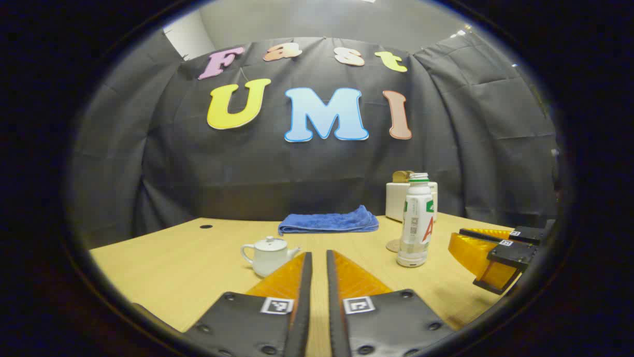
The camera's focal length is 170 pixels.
The wooden table at column 190, row 260 is how far from the camera? Use a full sentence.
Relative to the camera, the wooden table at column 190, row 260 sits at a depth of 27.1 centimetres.
How far into the scene is the cream toaster at column 398, row 198, counting from the camera? Use a full sentence.
The estimated depth of the cream toaster at column 398, row 198 from the camera is 61.9 centimetres.
How do the surface at column 280, row 130 and the surface at column 399, row 285 compare, which is closer to the camera? Use a full sentence.
Out of the surface at column 280, row 130 and the surface at column 399, row 285, closest to the camera is the surface at column 399, row 285.
camera to the small white teapot at column 269, row 255 distance pls
Use a full sentence.
Seen from the camera, the small white teapot at column 269, row 255 lies at a depth of 26.3 centimetres.
Depth of the round coaster at column 393, row 245 from the viewer? Use a full sentence.
The distance from the camera to the round coaster at column 393, row 245 is 38.4 centimetres.
The round coaster at column 393, row 245 is how far from the wooden table at column 190, row 260? Use a full sentence.
The wooden table at column 190, row 260 and the round coaster at column 393, row 245 are 53.7 centimetres apart.
